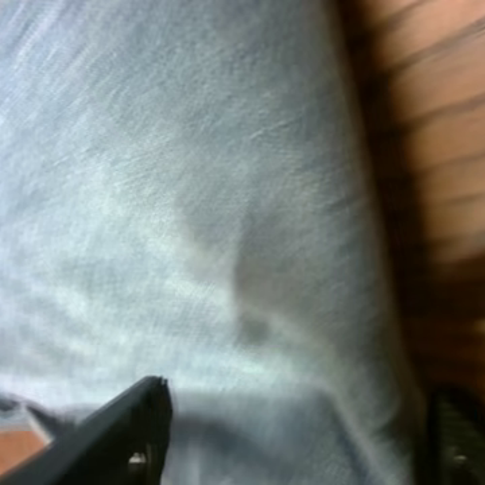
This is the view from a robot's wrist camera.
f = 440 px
- From the tips of the fingers, how far forward along the approach axis is the jeans near (169, 231)? [inches] Tell me briefly.
- Roughly 1.9 inches ahead of the tips.
- you need to point at the jeans near (169, 231) - up or down in your camera picture? Answer in a sentence.
- It has to go up to point at the jeans near (169, 231).
- Would lining up on the jeans near (169, 231) mean heading right? Yes or no?
- No
